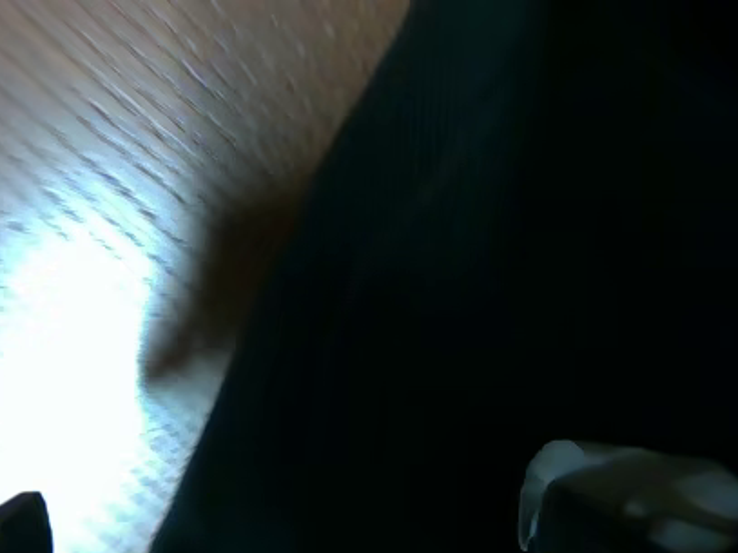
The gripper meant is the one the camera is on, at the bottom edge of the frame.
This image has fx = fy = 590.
To aim the arm at the black fabric @ (573, 263), jog it 5.2cm to the right and 3.7cm up.
Projected onto the approach axis, the distance from the fingertips to the black fabric @ (573, 263) comes to 3.0cm.
